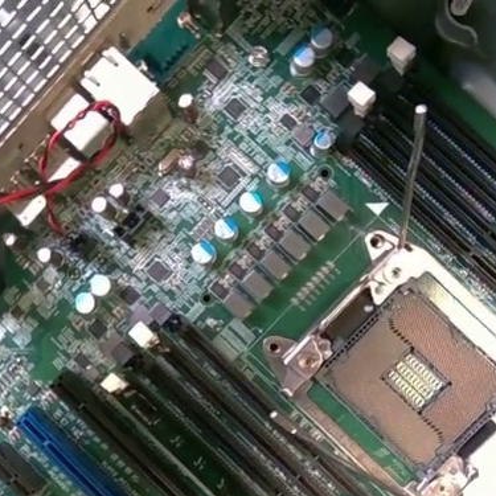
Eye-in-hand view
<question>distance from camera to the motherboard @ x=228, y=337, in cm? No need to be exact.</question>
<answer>21cm</answer>
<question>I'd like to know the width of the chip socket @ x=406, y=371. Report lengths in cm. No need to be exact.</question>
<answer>6cm</answer>
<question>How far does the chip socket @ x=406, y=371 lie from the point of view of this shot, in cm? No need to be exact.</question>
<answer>20cm</answer>
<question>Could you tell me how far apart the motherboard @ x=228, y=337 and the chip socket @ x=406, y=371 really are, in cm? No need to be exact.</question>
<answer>7cm</answer>
